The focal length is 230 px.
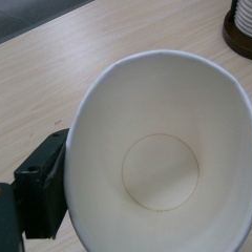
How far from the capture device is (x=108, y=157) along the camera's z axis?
10.5 cm

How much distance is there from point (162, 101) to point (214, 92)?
0.022m

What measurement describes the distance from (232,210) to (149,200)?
4.8cm

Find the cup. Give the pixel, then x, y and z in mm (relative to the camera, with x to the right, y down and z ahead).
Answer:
(164, 157), at (20, 17, 120)

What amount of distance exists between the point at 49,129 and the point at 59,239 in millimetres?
111

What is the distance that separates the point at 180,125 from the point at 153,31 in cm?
22.6

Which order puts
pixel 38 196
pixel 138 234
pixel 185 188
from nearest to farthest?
pixel 38 196
pixel 138 234
pixel 185 188

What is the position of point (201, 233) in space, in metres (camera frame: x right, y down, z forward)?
(0.027, 0.039, 0.081)

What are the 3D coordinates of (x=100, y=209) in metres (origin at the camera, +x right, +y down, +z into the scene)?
(-0.010, 0.032, 0.088)

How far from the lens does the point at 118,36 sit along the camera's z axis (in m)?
0.305

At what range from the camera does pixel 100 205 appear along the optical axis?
0.089 metres

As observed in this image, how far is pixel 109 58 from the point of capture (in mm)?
287

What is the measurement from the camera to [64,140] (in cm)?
8.5

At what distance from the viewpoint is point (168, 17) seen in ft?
1.002

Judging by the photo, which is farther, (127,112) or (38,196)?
(127,112)

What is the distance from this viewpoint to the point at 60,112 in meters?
0.258

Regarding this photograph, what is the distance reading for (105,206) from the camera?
0.301 feet

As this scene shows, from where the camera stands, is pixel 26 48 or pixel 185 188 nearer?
pixel 185 188
